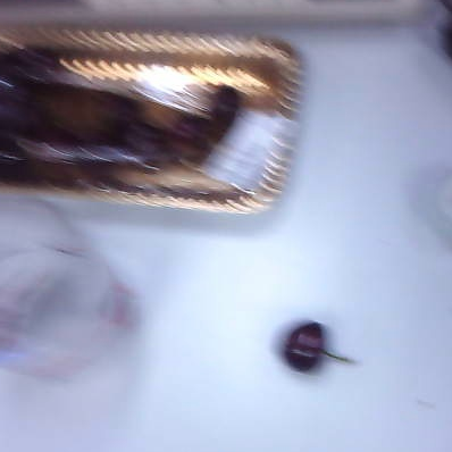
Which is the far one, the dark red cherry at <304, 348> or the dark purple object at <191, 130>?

the dark purple object

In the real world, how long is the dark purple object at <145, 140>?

3.4 cm

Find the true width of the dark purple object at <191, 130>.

2.1 cm

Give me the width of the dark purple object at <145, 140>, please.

2.2 cm

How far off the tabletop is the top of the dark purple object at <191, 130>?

2.6 cm

